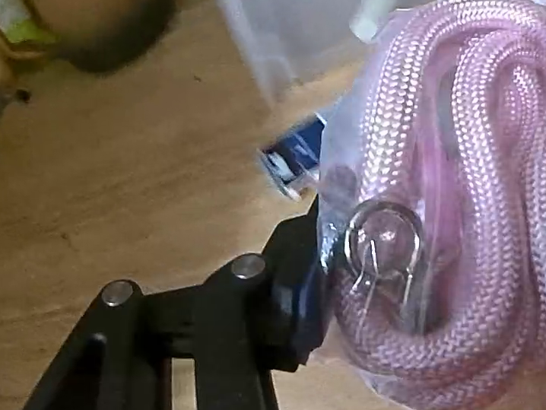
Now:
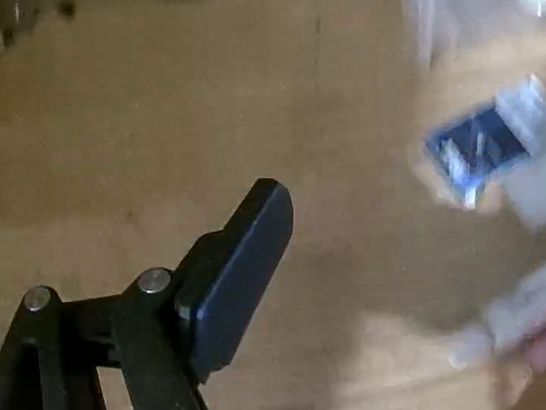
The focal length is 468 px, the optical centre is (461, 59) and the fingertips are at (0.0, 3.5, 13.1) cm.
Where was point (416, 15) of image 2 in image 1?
[249, 58]
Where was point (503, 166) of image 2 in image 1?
[319, 166]
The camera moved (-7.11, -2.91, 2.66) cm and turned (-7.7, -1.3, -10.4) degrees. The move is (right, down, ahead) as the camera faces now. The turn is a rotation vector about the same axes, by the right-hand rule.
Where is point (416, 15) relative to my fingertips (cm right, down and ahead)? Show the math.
Same point in image 1: (249, 58)
Lens distortion: too large to triangulate
Estimated depth ~ 16.6 cm
Right of the camera = (x - centre x) * depth / focal length = (416 - 461) * 16.6 / 468 = -1.6 cm
Down from the camera = (y - centre y) * depth / focal length = (15 - 59) * 16.6 / 468 = -1.6 cm
Offset = (right, down, depth) - fingertips = (-1.6, -1.6, 16.6) - (0.0, 3.5, 13.1) = (-1.6, -5.1, 3.5) cm
Between the fingers? no
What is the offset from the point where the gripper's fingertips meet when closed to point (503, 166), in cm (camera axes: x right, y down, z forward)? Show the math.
Same point in image 1: (319, 166)
Lens distortion: small
Corrected for the turn = (319, 166) rotated by (7.7, 1.3, 10.4) degrees = (322, 76)
Parallax in x = 322 - 503 = -181 px
Pixels from centre = 322 - 461 = -139 px
Depth = (focal length * move right - pixels from centre * move ahead) / parallax = (468 * (-7.11) - (-139) * 2.66) / (-181) = (-3327.48 - (-369.74)) / (-181) = -2957.74 / (-181) = 16.3 cm
Right of the camera = (x - centre x) * depth / focal length = (503 - 461) * 16.3 / 468 = 1.5 cm
Down from the camera = (y - centre y) * depth / focal length = (166 - 59) * 16.3 / 468 = 3.7 cm
Offset = (right, down, depth) - fingertips = (1.5, 3.7, 16.3) - (0.0, 3.5, 13.1) = (1.5, 0.2, 3.2) cm
Between the fingers? no
